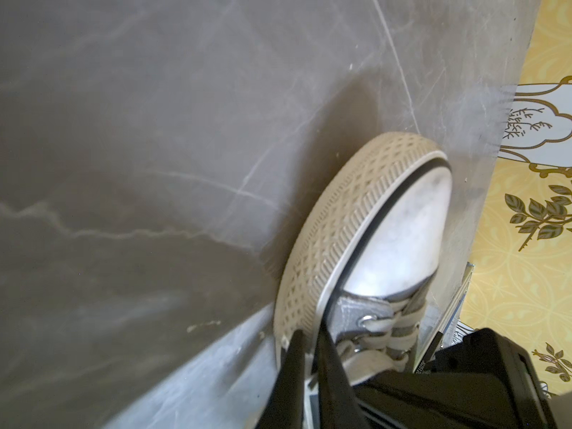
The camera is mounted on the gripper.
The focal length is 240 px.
How far ahead of the fingertips, in the direction they point, is the shoe? Answer in inches. Leave out the unit.
0.3
In its own camera frame, must the tool tip rise or drop to point straight at the shoe?
up
Give the lateral move that would center the gripper on the shoe. Answer in inches. Leave out the unit. Positive means left.
-0.8
